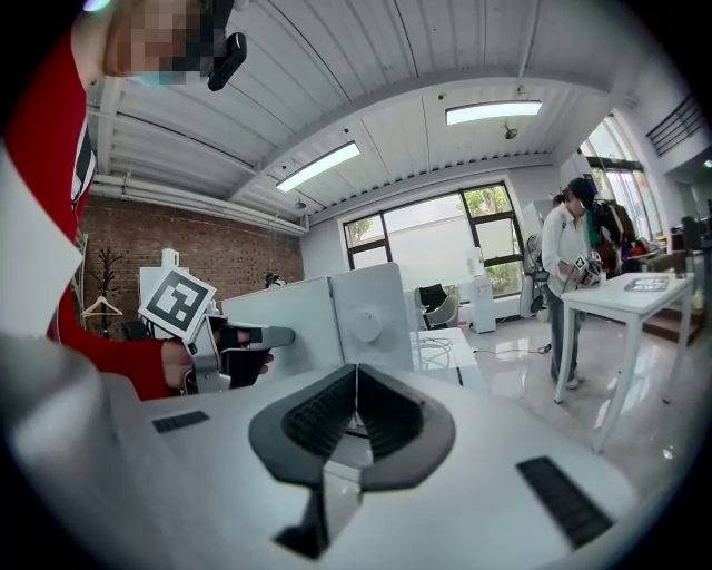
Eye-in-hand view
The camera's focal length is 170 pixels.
Which of these two is further from the camera: the point at (478, 305), the microwave at (333, 324)? -> the point at (478, 305)
From the point at (226, 249), how far is the microwave at (333, 324), in m? -> 3.01 metres
Of the point at (297, 231) and the point at (317, 141), is the latter farther from the camera? Return a boolean. -> false
distance camera the point at (427, 144)
Use m. -> 1.91 metres
